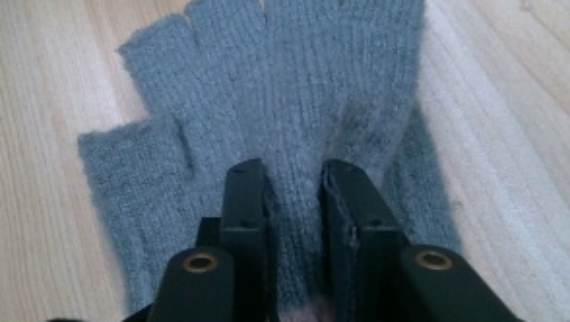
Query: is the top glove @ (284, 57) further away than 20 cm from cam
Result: no
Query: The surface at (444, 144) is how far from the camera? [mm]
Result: 147 mm
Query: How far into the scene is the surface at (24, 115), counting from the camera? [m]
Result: 0.16 m
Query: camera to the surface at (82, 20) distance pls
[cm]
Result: 17 cm
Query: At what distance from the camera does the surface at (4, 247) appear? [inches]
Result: 6 in
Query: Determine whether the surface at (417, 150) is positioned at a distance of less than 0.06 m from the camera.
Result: no
